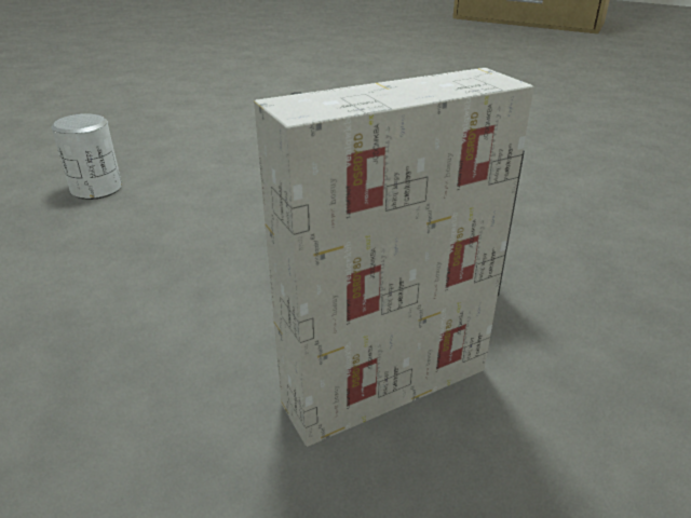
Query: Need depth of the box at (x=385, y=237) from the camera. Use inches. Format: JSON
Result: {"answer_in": 16.5}
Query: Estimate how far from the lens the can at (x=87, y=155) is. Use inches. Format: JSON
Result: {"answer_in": 33.3}
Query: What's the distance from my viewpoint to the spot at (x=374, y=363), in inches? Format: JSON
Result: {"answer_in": 19.0}
